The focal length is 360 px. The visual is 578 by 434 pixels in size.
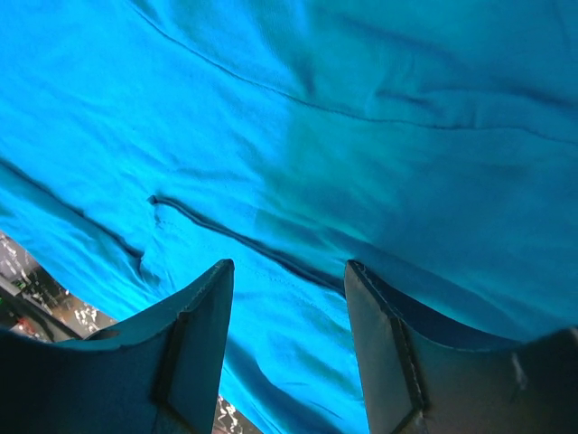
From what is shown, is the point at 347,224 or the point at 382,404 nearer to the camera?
the point at 382,404

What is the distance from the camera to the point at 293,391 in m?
0.224

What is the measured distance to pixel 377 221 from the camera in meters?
0.134

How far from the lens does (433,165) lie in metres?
0.114

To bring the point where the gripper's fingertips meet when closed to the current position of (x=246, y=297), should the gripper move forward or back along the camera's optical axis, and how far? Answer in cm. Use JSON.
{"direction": "forward", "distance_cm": 4.6}

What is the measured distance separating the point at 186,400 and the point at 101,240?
21.1cm

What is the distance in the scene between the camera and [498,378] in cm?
4.6

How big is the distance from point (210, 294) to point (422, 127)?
0.083 m

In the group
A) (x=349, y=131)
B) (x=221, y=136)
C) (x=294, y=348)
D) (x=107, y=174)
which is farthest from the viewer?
(x=107, y=174)

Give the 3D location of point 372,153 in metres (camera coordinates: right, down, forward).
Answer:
(0.028, -0.023, 0.123)

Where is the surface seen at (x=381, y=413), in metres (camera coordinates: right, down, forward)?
(0.024, 0.051, 0.094)

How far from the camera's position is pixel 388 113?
0.372 feet

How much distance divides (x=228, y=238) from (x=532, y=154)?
0.434ft

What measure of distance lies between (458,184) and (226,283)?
88 mm

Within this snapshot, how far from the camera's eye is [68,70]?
0.194m

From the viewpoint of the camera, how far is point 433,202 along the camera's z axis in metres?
0.119

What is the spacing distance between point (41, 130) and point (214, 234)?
0.511ft

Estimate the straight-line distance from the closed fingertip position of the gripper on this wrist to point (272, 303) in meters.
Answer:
0.046

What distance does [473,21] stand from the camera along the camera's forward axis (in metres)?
0.088

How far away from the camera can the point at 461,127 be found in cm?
10.4

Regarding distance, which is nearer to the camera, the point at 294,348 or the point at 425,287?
the point at 425,287

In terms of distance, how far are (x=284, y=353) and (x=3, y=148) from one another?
27.0 cm

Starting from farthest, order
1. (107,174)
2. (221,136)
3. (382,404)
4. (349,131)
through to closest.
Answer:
1. (107,174)
2. (221,136)
3. (349,131)
4. (382,404)

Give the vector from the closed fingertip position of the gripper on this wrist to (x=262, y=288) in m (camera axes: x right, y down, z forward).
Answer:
(-0.014, 0.016, 0.036)

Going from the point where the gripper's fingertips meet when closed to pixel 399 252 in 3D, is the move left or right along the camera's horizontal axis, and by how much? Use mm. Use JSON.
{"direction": "right", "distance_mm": 42}

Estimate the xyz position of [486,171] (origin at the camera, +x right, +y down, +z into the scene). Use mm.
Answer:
(59, -15, 107)

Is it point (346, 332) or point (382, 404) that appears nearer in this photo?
point (382, 404)
